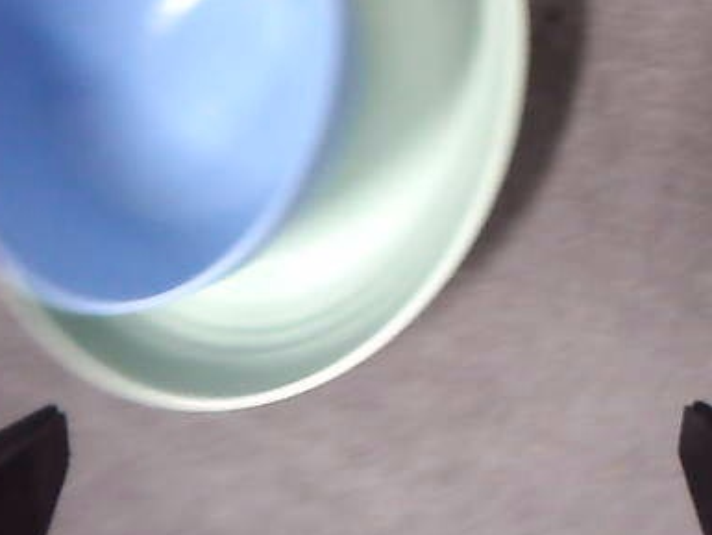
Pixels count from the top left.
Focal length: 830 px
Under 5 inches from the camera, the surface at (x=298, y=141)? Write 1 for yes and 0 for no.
0
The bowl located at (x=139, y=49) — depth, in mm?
About 291 millimetres
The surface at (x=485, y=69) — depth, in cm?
About 23 centimetres
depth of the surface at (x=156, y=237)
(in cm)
About 27 centimetres
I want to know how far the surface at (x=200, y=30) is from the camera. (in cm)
About 28 centimetres
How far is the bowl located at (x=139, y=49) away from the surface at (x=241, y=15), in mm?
About 41 millimetres
